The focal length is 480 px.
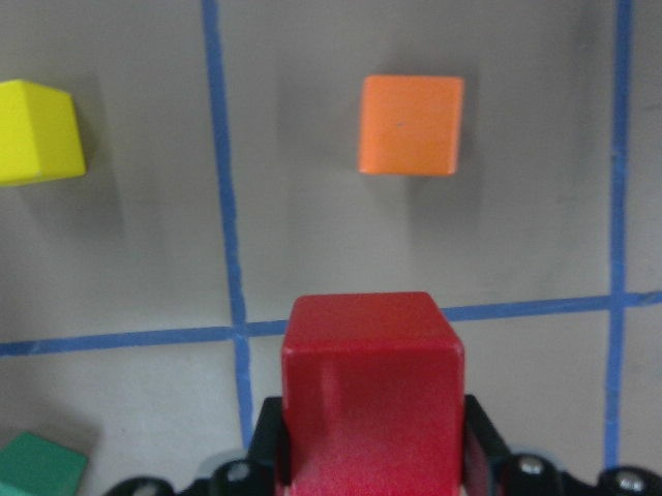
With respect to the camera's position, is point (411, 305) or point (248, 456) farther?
point (411, 305)

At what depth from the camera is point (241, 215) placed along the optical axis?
0.304m

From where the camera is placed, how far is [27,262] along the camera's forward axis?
12.24 inches

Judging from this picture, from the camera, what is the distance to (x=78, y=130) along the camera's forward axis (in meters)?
0.294

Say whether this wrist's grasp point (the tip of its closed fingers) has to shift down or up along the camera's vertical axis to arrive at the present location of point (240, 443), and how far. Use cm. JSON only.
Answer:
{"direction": "down", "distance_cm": 7.7}

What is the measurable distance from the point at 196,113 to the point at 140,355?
16.3cm

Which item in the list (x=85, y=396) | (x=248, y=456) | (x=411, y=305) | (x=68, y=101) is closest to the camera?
(x=248, y=456)

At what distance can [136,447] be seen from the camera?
0.332 m

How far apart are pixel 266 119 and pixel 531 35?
0.542 feet

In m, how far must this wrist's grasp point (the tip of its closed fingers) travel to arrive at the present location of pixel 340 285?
0.155

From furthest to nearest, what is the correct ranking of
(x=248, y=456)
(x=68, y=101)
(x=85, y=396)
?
(x=85, y=396), (x=68, y=101), (x=248, y=456)

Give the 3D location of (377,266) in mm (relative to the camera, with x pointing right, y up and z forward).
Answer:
(28, -12, 309)

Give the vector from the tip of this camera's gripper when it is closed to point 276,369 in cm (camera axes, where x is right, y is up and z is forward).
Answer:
(-4.9, -2.3, 16.1)

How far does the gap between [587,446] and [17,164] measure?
391 mm

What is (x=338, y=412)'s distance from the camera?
0.444ft

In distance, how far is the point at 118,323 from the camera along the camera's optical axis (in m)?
0.317

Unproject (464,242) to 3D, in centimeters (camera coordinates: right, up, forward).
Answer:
(8.4, 0.4, 30.5)

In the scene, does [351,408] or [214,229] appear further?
[214,229]

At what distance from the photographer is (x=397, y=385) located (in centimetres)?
13.4

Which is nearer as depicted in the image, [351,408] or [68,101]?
[351,408]

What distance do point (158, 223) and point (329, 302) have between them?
18.0 centimetres

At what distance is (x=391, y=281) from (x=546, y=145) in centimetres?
12.7

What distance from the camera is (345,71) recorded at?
289 millimetres

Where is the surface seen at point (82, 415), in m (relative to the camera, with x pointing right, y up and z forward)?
(-0.172, -0.115, 0.328)

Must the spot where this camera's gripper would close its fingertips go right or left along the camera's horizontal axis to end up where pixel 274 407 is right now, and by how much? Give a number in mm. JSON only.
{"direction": "left", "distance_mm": 29}

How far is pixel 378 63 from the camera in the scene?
0.288 m

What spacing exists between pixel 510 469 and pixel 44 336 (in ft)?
1.028
